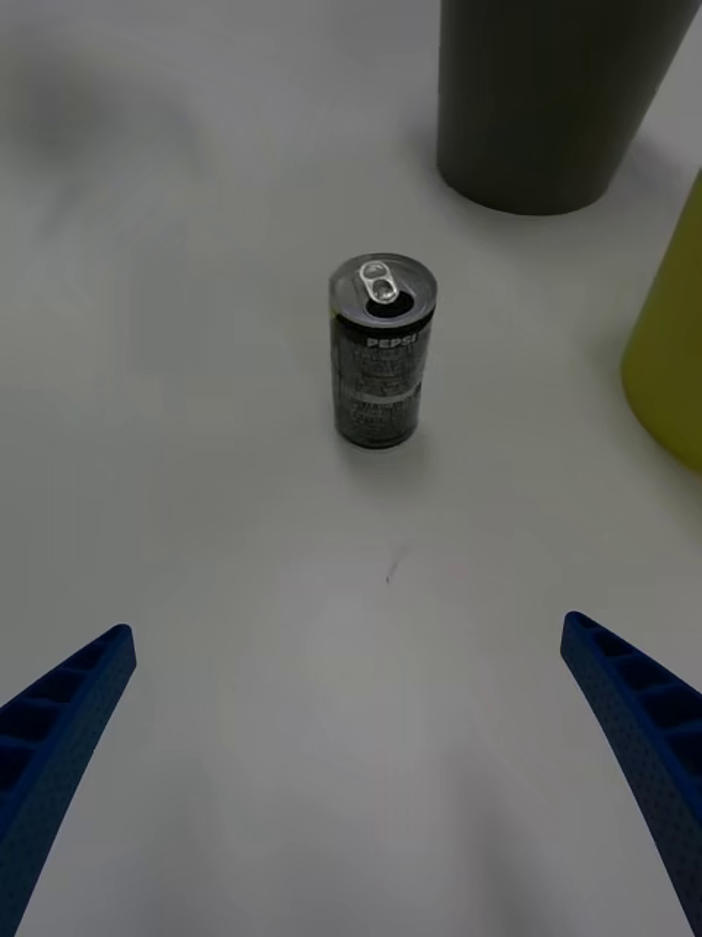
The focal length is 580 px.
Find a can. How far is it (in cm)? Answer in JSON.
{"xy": [380, 319], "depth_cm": 26.3}
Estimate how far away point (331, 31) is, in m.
0.649
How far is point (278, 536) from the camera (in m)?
0.307
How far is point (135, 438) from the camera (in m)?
0.338
